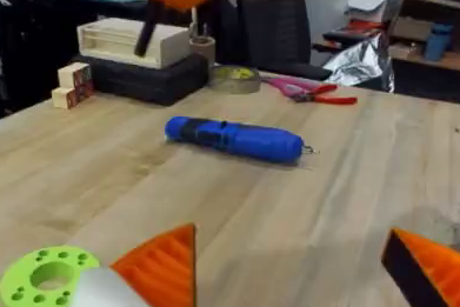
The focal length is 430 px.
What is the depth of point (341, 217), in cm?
50.6
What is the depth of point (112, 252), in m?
0.440
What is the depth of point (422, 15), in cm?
185.4
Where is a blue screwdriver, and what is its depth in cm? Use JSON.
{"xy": [265, 142], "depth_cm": 59.4}
